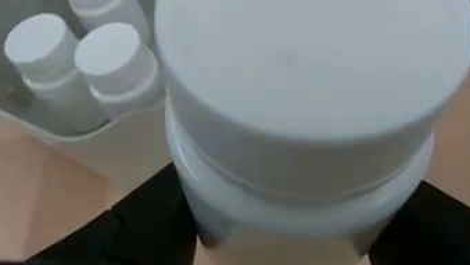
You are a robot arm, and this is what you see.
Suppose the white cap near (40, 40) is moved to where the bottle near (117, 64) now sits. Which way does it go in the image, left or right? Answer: Right
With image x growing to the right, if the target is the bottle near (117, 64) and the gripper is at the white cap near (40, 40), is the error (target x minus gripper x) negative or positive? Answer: Positive
